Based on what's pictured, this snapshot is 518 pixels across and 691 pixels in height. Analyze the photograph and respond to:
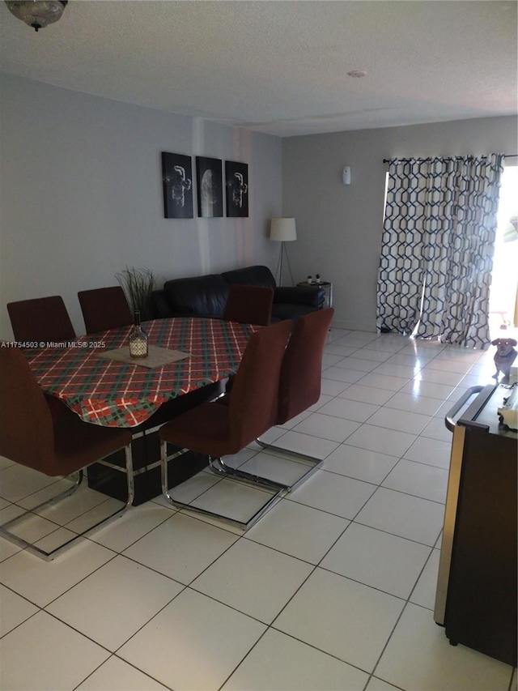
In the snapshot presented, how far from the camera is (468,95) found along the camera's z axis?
13.2 feet

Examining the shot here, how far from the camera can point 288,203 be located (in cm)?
657

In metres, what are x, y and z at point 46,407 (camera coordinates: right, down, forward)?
(-0.88, 0.26, 2.05)

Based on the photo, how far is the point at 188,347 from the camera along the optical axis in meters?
2.87

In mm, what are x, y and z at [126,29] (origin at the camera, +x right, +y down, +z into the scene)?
(-683, -1628, 2557)

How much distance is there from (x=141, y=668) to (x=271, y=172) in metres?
5.71

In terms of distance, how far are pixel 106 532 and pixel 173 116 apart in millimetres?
3849

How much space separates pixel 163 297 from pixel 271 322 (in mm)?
1074

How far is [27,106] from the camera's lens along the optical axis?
11.5 ft

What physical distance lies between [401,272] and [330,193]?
1.34 metres

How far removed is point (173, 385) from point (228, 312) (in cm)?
169

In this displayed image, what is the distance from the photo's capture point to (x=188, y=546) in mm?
2287

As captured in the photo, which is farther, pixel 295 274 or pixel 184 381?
pixel 295 274

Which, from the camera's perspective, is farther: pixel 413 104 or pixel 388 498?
pixel 413 104

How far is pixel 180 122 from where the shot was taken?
479 centimetres

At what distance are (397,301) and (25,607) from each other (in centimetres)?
506

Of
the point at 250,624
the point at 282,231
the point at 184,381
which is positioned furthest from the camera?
the point at 282,231

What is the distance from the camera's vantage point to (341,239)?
6.26 metres

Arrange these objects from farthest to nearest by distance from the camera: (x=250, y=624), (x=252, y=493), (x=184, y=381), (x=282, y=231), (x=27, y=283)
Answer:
(x=282, y=231) → (x=27, y=283) → (x=252, y=493) → (x=184, y=381) → (x=250, y=624)

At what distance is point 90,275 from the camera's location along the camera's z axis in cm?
412

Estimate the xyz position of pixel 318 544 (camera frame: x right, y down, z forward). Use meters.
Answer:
(0.27, 0.92, 2.29)

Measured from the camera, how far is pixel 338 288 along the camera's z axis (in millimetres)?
6461

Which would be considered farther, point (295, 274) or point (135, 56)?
point (295, 274)
